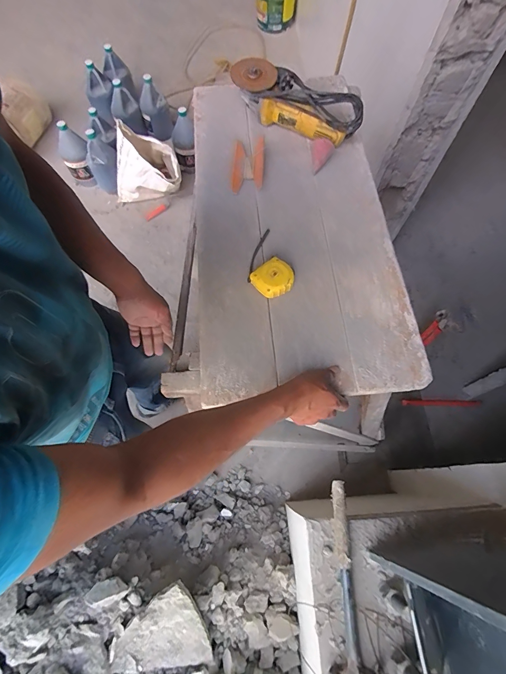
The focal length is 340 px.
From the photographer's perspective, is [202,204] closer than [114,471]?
No

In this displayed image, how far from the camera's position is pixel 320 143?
73.6 centimetres

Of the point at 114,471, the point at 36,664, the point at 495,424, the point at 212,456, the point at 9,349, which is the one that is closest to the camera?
the point at 9,349

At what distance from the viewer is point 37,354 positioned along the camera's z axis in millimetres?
277

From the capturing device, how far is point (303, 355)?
587 mm

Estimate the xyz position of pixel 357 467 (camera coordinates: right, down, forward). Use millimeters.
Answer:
(389, 490, 1271)

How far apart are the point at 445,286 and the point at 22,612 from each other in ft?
6.200

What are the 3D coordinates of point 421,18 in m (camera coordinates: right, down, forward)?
(0.409, -0.774, 0.826)

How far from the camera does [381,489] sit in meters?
1.220

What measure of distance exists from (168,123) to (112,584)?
79.54 inches

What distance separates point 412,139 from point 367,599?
1.268 metres

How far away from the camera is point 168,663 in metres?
0.884

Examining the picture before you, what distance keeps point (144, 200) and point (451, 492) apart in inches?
71.43

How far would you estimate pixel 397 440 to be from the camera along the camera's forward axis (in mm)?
1291

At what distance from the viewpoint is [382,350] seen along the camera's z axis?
23.21 inches

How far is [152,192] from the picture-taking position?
66.56 inches

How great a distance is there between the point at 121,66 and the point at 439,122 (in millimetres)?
1703

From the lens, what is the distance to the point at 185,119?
5.360 ft

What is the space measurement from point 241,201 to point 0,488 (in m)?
0.652

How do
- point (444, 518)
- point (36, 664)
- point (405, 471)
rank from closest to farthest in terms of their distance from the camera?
point (444, 518) < point (36, 664) < point (405, 471)

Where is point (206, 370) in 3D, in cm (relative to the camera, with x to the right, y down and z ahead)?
(-8.1, 5.8, 58.9)

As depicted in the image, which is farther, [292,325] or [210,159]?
[210,159]

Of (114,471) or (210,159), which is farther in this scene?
(210,159)
